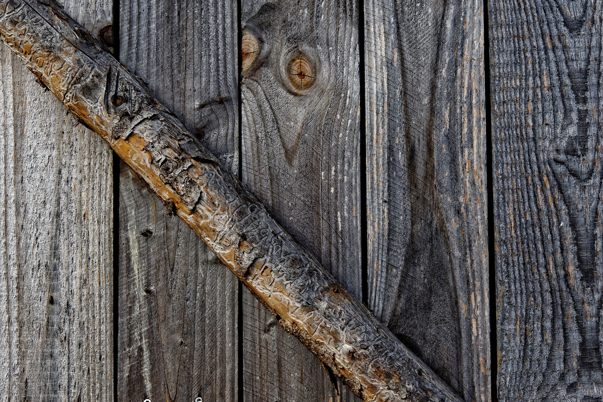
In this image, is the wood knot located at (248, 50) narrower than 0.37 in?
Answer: no
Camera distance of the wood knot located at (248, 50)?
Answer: 0.524 m
